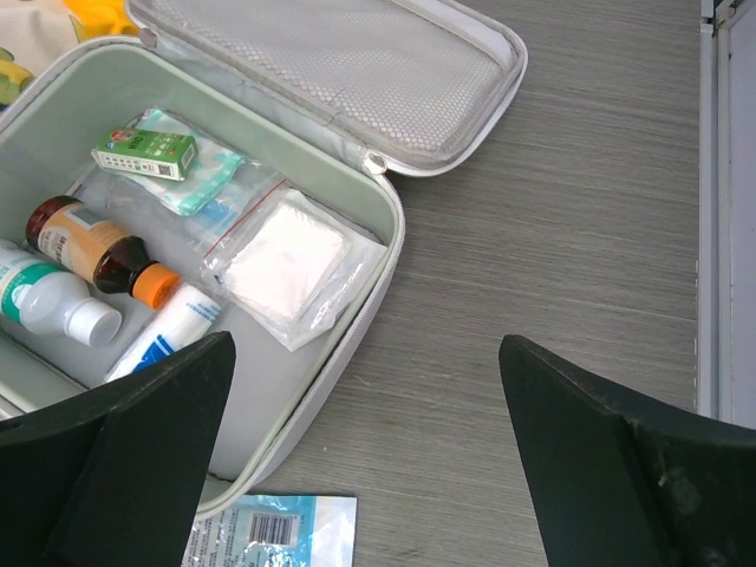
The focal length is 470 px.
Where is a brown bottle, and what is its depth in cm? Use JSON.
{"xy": [90, 245], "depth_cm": 30.0}
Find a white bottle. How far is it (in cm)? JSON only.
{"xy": [43, 298], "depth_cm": 29.3}
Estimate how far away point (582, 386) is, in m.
0.098
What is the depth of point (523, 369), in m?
0.127
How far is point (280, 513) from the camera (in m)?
0.302
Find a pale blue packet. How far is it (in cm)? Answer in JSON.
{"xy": [264, 530], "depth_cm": 29.7}
